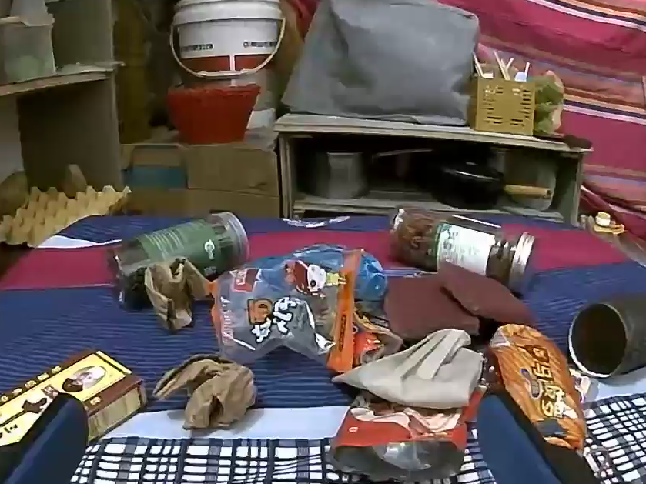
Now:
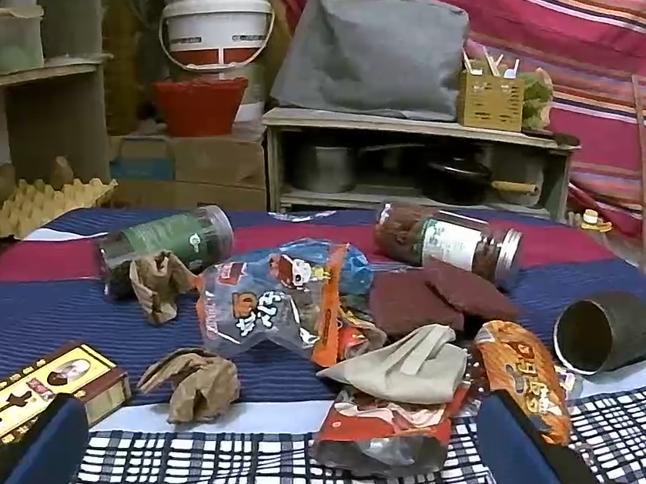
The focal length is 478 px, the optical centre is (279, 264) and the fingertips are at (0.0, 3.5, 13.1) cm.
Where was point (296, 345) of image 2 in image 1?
[312, 351]
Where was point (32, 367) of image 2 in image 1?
[47, 374]
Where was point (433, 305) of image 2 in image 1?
[448, 309]
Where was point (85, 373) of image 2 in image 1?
[100, 380]
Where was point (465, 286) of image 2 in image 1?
[480, 290]
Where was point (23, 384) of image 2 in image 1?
[38, 391]
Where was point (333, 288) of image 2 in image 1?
[348, 294]
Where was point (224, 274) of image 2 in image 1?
[239, 280]
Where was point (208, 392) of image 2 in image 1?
[224, 398]
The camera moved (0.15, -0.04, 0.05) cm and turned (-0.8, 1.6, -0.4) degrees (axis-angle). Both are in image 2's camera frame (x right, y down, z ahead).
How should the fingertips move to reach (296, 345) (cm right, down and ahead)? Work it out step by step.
Match in image 1: (312, 351)
Lens distortion: small
With the camera's turn undone = (312, 351) rotated by (0.8, -1.6, 0.4) degrees = (298, 344)
Disparity in x = 298 − 296 = 2 px, too small to triangulate
Depth ≈ 30.4 cm
Right of the camera = (x − centre x) × depth ÷ focal length = (296 − 279) × 30.4 ÷ 478 = 1.1 cm
Down from the camera = (y − centre y) × depth ÷ focal length = (345 − 264) × 30.4 ÷ 478 = 5.2 cm
Offset = (right, down, depth) − fingertips = (1.1, 5.2, 30.4) − (0.0, 3.5, 13.1) = (1.1, 1.7, 17.3) cm
Between the fingers? no
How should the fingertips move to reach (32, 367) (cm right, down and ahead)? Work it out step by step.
Match in image 1: (47, 374)
Lens distortion: too large to triangulate
Depth ≈ 27.7 cm
Right of the camera ≈ -16.1 cm
Down from the camera ≈ 6.7 cm
Offset = (right, down, depth) − fingertips = (-16.1, 6.7, 27.7) − (0.0, 3.5, 13.1) = (-16.1, 3.2, 14.6) cm
Between the fingers? no
